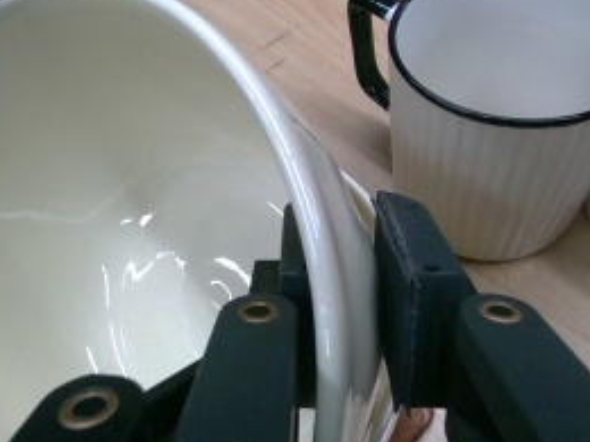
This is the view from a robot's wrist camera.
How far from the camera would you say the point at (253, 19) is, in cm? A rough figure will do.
About 35cm.
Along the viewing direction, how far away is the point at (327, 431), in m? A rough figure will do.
0.07m or so.
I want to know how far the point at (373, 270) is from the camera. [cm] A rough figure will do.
About 9cm from the camera.
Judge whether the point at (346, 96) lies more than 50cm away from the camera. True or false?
false
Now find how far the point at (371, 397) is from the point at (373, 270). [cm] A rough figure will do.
The distance is about 2cm.
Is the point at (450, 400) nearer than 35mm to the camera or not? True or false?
false
